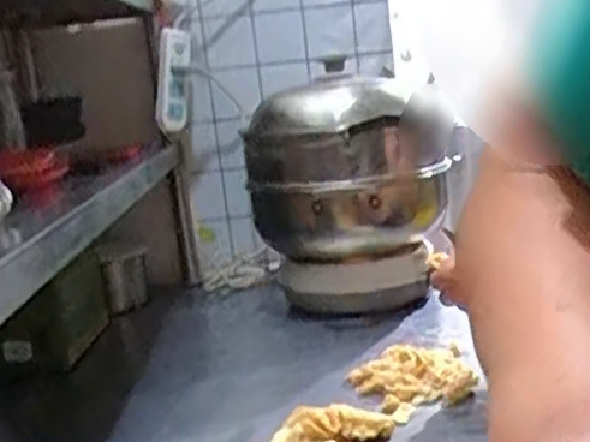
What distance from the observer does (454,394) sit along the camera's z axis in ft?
3.23

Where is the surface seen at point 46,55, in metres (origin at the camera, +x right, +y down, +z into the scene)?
(-0.480, -0.319, 1.602)

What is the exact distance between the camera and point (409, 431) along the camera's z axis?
35.88 inches

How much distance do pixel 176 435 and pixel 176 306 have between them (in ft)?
1.83

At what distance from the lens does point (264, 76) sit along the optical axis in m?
1.67

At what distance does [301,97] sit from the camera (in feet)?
4.47

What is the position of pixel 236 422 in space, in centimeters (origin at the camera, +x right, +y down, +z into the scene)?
(-7.5, 25.6, 104.9)

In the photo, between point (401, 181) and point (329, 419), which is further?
point (401, 181)

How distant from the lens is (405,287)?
136.0 cm

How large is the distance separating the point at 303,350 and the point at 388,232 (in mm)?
247

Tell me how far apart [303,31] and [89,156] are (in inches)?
20.28

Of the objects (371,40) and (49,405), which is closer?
(49,405)

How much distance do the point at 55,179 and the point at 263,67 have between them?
0.65 m

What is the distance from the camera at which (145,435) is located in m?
1.02

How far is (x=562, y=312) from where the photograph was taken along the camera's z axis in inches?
10.97

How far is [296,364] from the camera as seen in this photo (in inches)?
47.61

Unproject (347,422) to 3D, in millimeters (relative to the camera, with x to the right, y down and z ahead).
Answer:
(58, 219, 893)

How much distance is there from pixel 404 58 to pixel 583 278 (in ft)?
4.54

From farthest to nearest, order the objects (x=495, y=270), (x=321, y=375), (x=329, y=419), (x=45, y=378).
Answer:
(x=45, y=378)
(x=321, y=375)
(x=329, y=419)
(x=495, y=270)

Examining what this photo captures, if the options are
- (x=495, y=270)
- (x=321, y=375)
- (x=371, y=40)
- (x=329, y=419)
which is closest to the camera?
(x=495, y=270)

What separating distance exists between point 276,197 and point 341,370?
317 mm

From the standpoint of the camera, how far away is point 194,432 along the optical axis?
40.52 inches

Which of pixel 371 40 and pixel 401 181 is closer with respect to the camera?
pixel 401 181
